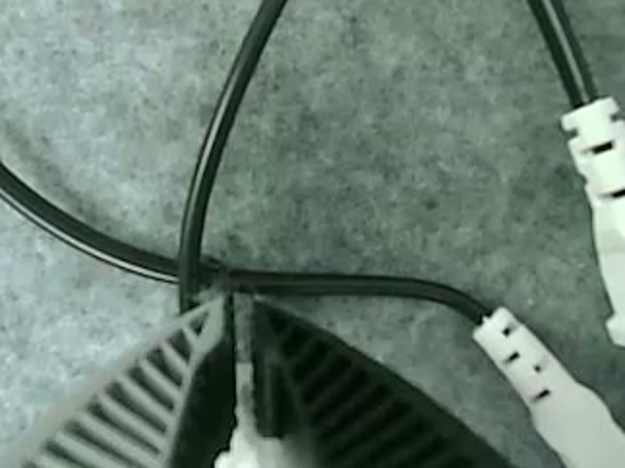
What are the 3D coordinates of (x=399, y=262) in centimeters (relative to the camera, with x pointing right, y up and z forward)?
(1.4, -0.4, 13.7)

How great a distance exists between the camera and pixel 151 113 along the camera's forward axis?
0.135m

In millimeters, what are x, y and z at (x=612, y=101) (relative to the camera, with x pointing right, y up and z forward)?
(42, 19, 123)

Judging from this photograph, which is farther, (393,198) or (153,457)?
(393,198)

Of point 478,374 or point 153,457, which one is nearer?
point 153,457

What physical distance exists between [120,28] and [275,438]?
6.5 centimetres

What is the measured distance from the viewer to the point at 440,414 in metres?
0.104

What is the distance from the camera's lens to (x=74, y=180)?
137 millimetres

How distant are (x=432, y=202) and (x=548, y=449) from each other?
0.043m

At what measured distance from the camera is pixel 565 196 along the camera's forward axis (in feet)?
0.442

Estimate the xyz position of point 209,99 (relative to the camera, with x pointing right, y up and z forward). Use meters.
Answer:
(-0.016, 0.021, 0.134)

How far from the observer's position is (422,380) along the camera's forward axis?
14.0cm

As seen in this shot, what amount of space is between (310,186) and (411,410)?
1.73 inches

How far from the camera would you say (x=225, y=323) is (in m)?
0.119

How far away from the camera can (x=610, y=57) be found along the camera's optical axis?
0.131 meters

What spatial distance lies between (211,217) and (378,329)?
0.031 meters

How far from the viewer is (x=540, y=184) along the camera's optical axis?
13.5 centimetres

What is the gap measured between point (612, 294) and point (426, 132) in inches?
1.43

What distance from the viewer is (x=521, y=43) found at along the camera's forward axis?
132mm

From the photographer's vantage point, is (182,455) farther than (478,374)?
No
